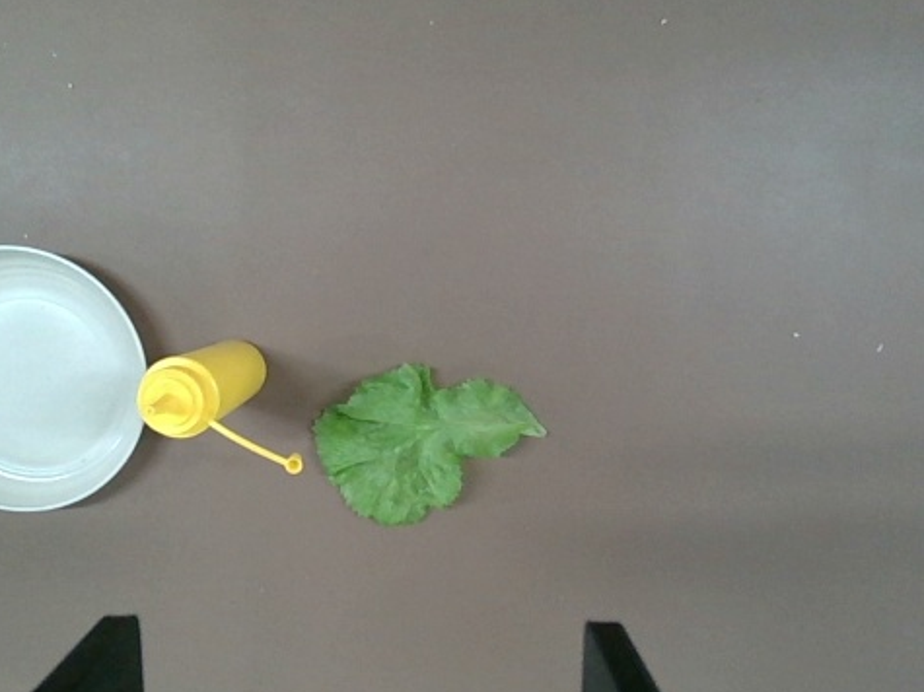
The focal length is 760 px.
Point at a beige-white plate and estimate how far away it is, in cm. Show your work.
Pixel: (16, 380)
Edges: (4, 509), (20, 247)
Apparent size = sqrt((20 - 4)^2 + (509 - 247)^2) = 262 px
Real size: about 19.8 cm
Distance from the camera = focal length * real size / apparent size = 760 * 19.8 / 262 = 57.4 cm
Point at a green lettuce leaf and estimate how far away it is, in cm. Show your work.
Pixel: (419, 446)
Edges: (340, 492), (488, 382)
Apparent size = sqrt((488 - 340)^2 + (492 - 382)^2) = 184 px
Real size: about 13.9 cm
Distance from the camera = focal length * real size / apparent size = 760 * 13.9 / 184 = 57.4 cm
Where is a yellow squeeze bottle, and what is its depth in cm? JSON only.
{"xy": [203, 387], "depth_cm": 42.6}
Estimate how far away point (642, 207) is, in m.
0.549
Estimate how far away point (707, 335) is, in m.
0.559
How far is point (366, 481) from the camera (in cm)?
56.7
